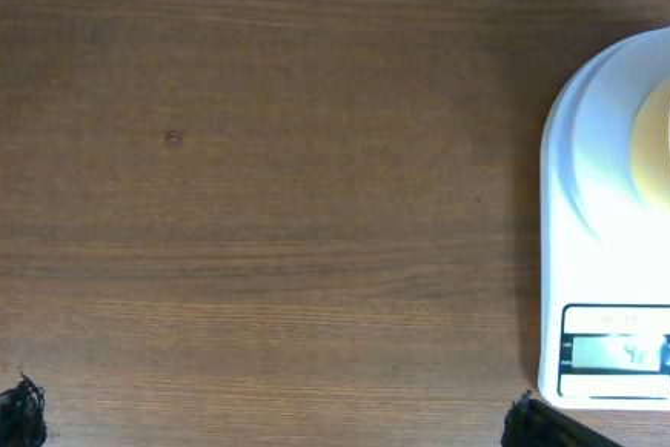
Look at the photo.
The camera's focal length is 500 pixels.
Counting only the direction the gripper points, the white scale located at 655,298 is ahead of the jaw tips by 6.8 in.
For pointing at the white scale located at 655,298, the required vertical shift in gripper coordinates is down.
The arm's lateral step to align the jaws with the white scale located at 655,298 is 8.5 in right.
